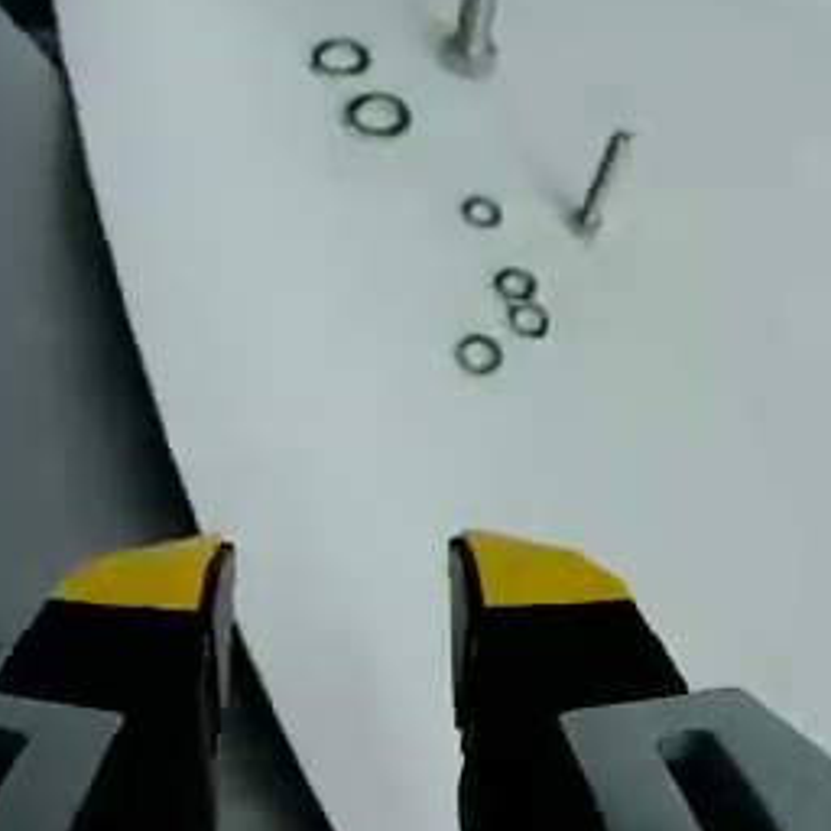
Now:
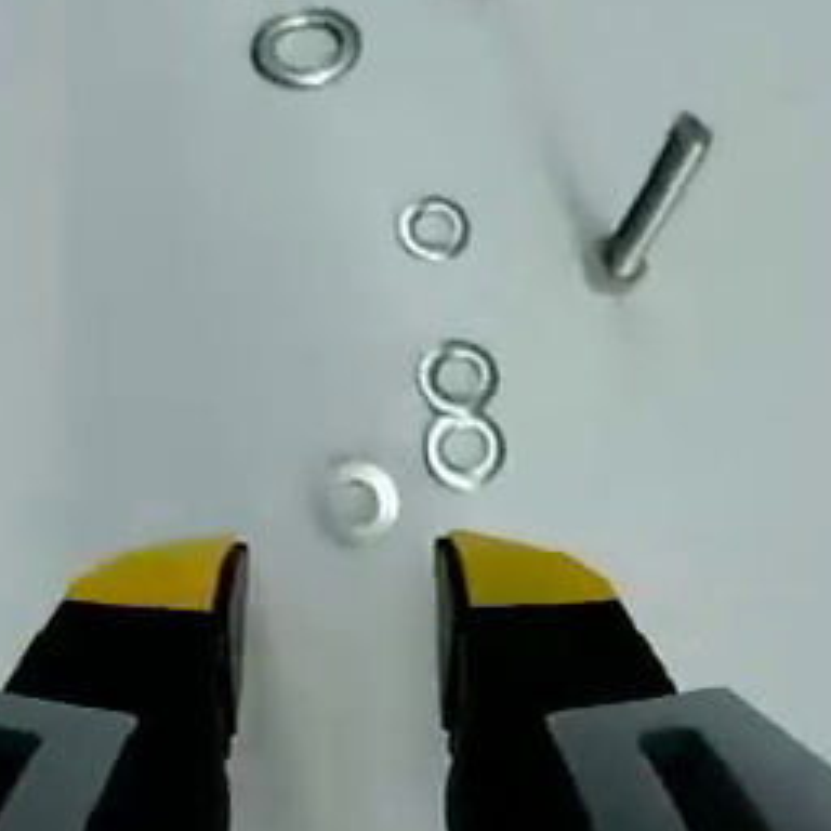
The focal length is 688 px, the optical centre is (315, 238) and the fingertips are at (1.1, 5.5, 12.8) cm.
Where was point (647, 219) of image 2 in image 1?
[601, 191]
